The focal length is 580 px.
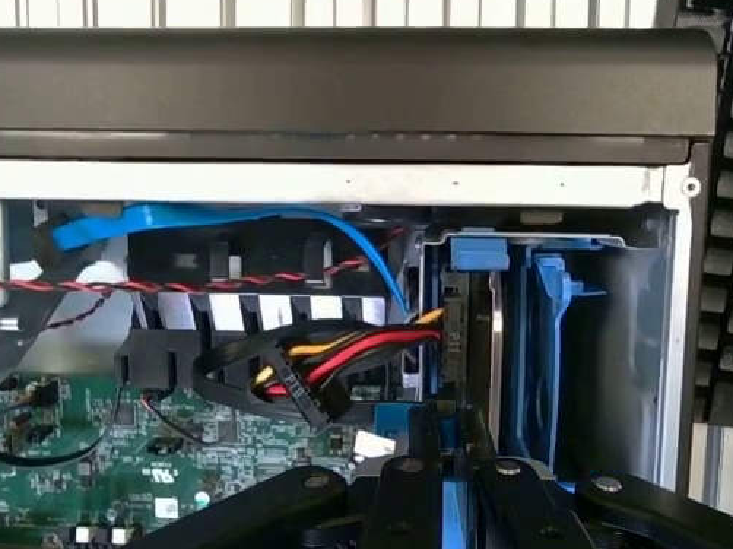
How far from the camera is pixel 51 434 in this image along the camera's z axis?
1.112 ft

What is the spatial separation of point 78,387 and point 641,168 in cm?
31.6

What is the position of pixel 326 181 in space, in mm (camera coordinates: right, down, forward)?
(-11, -25, 154)

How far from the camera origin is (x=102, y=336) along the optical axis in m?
0.342

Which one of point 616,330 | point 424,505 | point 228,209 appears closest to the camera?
point 424,505

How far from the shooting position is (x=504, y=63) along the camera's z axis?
0.145 meters

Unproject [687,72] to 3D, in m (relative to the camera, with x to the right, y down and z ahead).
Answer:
(0.082, -0.052, 0.140)

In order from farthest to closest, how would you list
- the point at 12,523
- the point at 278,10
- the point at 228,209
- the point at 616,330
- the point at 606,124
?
the point at 12,523, the point at 278,10, the point at 616,330, the point at 228,209, the point at 606,124

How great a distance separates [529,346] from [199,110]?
137 mm

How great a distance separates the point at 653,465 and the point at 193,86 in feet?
0.555

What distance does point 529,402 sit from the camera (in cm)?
21.0

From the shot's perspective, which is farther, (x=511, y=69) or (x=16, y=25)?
(x=16, y=25)

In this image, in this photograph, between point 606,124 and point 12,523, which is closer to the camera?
point 606,124

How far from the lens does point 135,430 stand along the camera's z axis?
0.334 m

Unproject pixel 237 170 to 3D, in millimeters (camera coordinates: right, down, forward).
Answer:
(-35, -28, 157)

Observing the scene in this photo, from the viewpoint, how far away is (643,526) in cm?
9.2

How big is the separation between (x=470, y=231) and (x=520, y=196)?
2.3 cm

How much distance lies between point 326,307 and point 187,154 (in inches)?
3.62

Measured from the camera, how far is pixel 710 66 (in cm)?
14.0

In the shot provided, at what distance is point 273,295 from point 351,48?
11.1 cm

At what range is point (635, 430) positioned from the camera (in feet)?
0.591

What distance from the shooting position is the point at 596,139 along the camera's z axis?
5.73 inches

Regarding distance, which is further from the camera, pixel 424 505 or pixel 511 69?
pixel 511 69
